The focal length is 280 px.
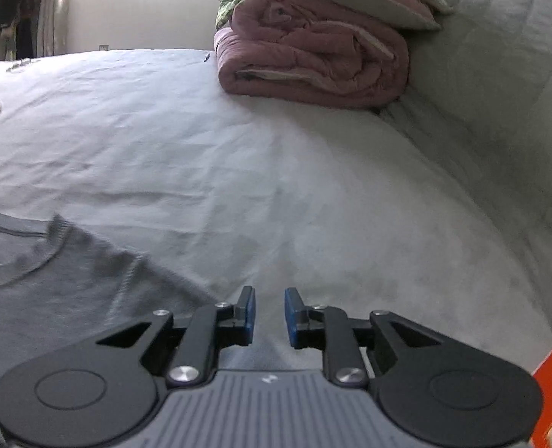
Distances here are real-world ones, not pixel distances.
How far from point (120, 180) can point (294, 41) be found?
533 millimetres

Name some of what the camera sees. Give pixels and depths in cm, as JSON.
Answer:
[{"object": "pale padded headboard", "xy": [494, 87], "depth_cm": 41.1}, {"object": "folded pink blanket", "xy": [311, 52], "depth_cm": 60.7}]

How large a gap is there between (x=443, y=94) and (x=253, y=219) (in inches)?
22.89

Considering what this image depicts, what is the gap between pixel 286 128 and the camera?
497mm

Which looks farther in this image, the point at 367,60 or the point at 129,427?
the point at 367,60

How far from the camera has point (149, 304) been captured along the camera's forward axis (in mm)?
192

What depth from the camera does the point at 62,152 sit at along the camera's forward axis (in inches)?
12.40

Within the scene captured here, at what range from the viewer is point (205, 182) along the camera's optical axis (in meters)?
0.325

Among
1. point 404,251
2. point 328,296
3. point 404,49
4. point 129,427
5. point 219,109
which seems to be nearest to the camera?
point 129,427

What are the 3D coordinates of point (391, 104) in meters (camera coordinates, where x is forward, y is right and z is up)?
(0.696, 0.324, 0.334)

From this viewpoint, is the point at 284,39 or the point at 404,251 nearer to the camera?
the point at 404,251

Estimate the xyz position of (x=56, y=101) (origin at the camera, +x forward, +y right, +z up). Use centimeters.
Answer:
(44.7, -48.9, 27.7)

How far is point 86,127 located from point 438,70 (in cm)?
78.0

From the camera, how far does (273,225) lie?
293 millimetres

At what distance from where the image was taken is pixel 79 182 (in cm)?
27.9

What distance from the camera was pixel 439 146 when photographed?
0.534 m

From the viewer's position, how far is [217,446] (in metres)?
0.037

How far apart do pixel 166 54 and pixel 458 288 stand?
1145mm
